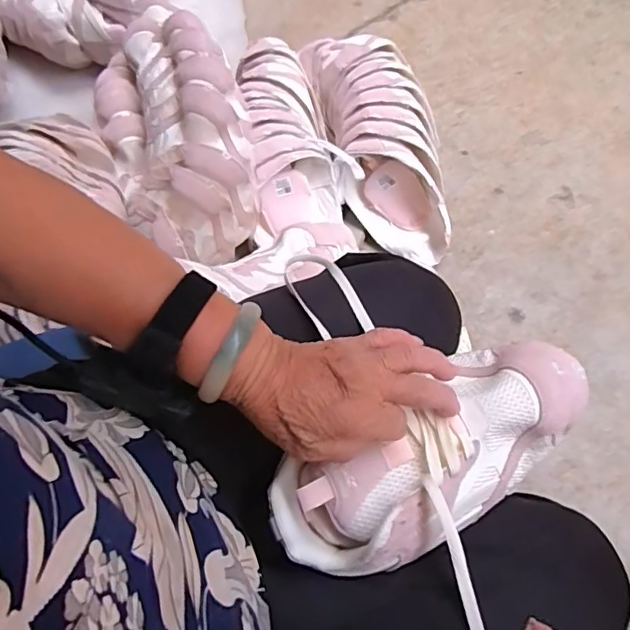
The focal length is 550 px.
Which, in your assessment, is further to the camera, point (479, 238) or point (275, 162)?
point (479, 238)

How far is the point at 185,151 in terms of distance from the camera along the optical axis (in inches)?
25.82

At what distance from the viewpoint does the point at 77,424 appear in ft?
1.138

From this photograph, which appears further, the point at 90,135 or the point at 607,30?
the point at 607,30

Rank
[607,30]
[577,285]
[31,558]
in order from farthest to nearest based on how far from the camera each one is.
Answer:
[607,30], [577,285], [31,558]

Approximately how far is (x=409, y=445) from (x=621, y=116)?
2.917 ft

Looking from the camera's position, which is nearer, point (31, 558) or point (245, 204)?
point (31, 558)

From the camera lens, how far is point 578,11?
42.10 inches

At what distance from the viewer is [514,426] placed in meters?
0.378

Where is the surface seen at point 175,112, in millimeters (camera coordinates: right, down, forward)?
(-172, -255, 682)

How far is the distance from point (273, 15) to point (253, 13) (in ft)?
0.139

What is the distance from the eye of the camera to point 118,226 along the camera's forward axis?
12.72 inches

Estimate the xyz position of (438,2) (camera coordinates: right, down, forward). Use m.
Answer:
(0.257, -0.644, 1.094)

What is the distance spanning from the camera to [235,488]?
433 millimetres

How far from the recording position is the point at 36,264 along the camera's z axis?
292 mm

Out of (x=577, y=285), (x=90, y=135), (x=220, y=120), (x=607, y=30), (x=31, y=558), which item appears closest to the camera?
(x=31, y=558)

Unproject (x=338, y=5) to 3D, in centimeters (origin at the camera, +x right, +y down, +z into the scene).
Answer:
(5.0, -62.9, 108.5)

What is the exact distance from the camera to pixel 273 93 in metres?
0.843

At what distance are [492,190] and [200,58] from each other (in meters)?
0.527

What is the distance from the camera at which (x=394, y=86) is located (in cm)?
82.9

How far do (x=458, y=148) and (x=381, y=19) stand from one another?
347 millimetres

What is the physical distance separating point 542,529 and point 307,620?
17.6 cm

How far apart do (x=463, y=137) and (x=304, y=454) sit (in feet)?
2.583
